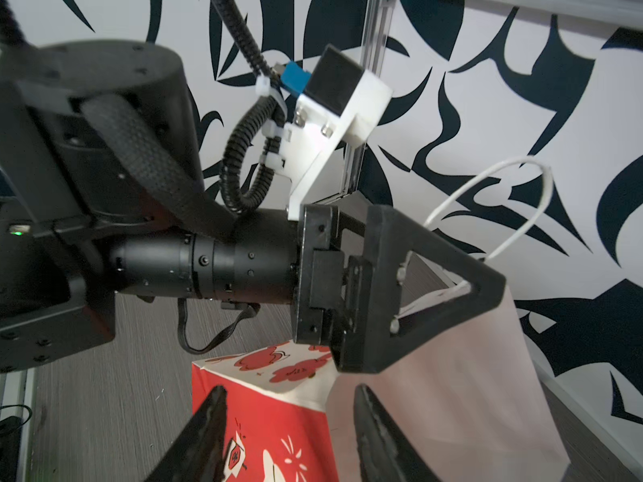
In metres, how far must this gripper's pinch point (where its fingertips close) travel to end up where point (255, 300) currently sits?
0.072

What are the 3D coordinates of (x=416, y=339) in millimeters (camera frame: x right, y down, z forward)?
(42, 41, 126)

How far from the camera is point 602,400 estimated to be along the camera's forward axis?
0.433 metres

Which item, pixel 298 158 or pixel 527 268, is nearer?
pixel 298 158

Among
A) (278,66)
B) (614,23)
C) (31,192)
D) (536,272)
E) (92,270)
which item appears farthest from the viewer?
(536,272)

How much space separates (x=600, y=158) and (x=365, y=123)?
0.356 m

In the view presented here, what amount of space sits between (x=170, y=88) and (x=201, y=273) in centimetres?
8.4

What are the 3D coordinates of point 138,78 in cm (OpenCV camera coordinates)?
(-6.4, -5.3, 8.8)

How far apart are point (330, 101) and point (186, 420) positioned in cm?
43.6

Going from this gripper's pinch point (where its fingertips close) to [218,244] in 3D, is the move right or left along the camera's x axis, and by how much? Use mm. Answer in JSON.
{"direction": "left", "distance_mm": 45}

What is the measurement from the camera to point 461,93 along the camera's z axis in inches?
17.72

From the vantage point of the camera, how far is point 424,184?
0.571 meters

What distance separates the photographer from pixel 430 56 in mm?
469

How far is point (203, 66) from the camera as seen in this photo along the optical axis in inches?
16.04

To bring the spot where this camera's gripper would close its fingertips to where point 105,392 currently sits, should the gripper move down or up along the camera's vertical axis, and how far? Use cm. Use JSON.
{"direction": "down", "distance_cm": 16.8}

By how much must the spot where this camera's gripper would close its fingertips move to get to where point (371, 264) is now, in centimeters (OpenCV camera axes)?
(3.1, -4.2, 2.1)

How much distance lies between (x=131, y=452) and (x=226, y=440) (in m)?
0.306

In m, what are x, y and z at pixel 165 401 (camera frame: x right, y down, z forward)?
(-0.237, 0.228, 0.384)

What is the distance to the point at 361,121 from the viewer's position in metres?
0.156

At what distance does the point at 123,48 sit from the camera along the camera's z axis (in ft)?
0.338

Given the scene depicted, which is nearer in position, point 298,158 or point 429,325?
point 429,325

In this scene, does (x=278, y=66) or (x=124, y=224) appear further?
(x=278, y=66)

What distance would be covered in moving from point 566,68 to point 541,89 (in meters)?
0.027

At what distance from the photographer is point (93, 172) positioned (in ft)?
0.316

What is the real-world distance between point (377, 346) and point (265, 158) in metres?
0.112

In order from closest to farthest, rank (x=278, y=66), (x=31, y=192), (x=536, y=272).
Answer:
(x=31, y=192)
(x=278, y=66)
(x=536, y=272)

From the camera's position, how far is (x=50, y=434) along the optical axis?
34.2cm
